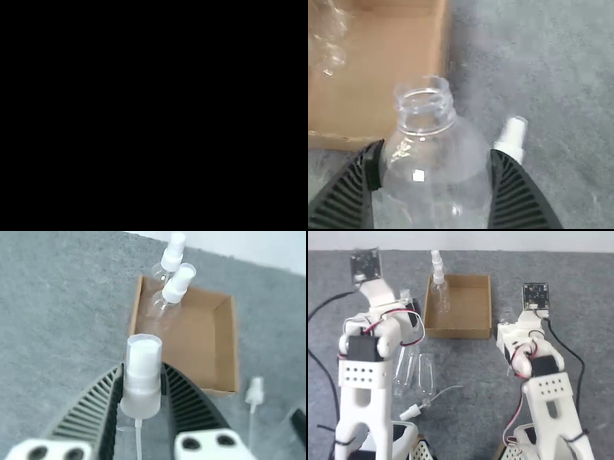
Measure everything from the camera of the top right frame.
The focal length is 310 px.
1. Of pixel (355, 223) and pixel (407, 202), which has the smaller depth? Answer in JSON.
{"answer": "pixel (355, 223)"}
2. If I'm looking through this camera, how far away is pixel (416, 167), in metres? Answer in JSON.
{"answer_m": 0.115}
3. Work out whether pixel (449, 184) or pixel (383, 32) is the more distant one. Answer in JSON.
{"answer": "pixel (383, 32)"}
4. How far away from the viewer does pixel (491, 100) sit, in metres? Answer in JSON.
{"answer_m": 0.293}
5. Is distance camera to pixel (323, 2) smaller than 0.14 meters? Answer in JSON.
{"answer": false}
